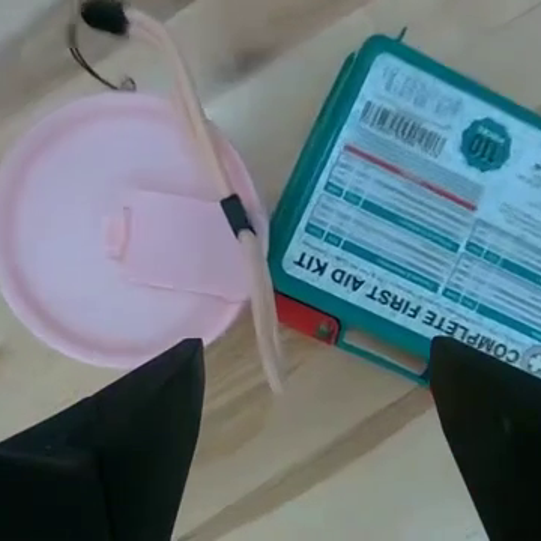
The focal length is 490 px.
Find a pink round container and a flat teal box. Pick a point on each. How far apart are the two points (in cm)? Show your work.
Pink round container: pixel (119, 227), depth ≈ 15.8 cm
Flat teal box: pixel (472, 215), depth ≈ 20.0 cm
Difference in the image plane ≈ 13.2 cm
Depth difference = 20.0 - 15.8 = 4.2 cm
Total distance = sqrt(difference in the image plane^2 + depth difference^2) = sqrt(13.2^2 + 4.2^2) = 13.9 cm
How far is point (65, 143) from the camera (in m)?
0.154
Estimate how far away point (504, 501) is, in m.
0.078
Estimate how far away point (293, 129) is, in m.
0.242
